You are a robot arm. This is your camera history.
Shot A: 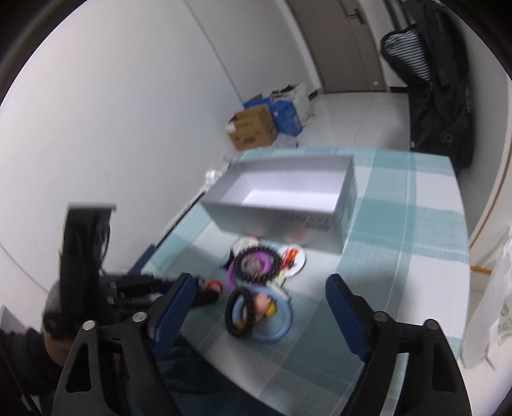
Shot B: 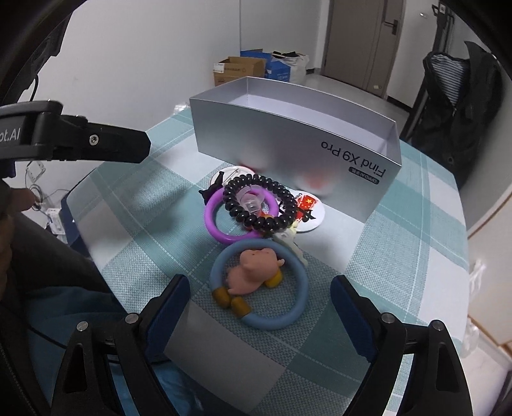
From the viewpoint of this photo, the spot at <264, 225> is 11.9 cm away.
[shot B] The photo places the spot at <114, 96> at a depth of 56.6 cm.
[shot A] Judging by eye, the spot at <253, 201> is 31.4 cm from the camera.
